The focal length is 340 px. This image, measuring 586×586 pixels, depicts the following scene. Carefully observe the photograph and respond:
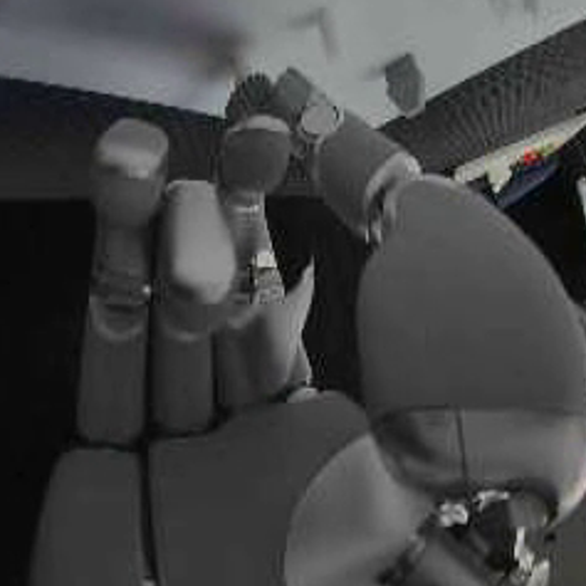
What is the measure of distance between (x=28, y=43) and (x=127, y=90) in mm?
47

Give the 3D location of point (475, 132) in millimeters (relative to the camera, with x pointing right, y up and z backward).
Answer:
(237, 159, -363)

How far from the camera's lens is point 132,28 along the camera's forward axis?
8.7cm

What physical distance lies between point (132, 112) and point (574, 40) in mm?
310

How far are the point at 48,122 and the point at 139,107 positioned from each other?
0.046 meters

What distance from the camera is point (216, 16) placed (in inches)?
3.69

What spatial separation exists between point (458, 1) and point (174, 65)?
0.126 metres

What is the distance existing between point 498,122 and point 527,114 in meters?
0.053

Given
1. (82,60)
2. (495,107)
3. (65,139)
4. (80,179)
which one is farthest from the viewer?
(495,107)

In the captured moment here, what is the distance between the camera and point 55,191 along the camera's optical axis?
0.191 m

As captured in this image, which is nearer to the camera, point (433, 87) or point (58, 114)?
point (58, 114)

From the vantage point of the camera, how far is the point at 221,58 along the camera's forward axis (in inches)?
4.60

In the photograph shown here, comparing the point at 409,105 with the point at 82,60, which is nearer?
the point at 82,60

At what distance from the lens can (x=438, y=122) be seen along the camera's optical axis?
11.27 inches

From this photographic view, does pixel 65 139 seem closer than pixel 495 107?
Yes

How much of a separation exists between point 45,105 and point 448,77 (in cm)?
23.5

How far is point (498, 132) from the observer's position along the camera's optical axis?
39.5cm

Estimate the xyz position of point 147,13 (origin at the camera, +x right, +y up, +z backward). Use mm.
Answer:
(-48, 68, -84)

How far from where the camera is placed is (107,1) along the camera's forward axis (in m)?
0.073

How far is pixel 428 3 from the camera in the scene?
0.109 meters

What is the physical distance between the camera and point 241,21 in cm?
9.9

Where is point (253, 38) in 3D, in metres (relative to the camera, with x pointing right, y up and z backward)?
(-0.016, 0.077, -0.110)

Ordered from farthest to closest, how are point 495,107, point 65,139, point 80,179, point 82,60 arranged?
1. point 495,107
2. point 80,179
3. point 65,139
4. point 82,60
